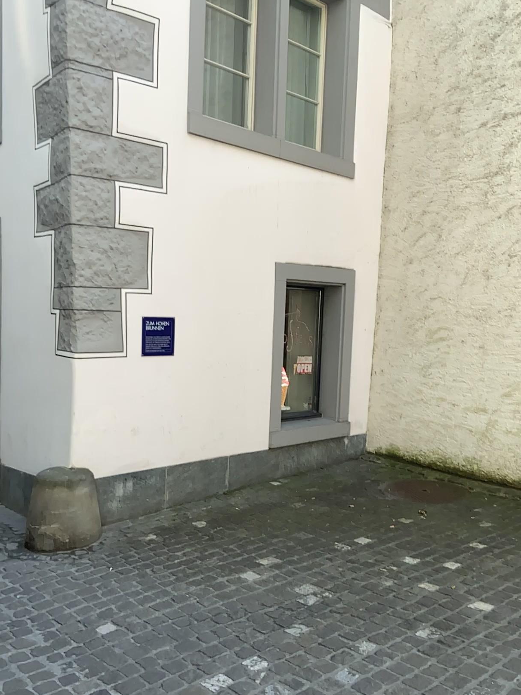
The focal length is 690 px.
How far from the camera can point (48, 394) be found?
4887 mm

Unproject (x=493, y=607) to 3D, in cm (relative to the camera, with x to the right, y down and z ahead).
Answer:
(112, 125, 326)

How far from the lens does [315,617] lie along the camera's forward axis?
10.5 feet

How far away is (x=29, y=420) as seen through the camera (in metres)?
4.99

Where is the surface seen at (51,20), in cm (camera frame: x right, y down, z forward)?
(-129, -202, 434)

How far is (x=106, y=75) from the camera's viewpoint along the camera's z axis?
456 centimetres

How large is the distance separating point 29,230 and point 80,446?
1.58 metres

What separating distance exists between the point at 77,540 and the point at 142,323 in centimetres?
151

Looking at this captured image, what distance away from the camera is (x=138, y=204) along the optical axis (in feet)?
15.7

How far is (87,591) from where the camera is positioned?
3594 mm

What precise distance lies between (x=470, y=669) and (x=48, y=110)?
12.9ft

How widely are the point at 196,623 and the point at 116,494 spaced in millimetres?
1981

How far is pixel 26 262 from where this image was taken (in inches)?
195

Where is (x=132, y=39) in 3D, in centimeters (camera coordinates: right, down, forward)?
(-86, -205, 468)

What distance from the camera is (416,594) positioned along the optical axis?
3.43 m

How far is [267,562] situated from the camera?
391cm
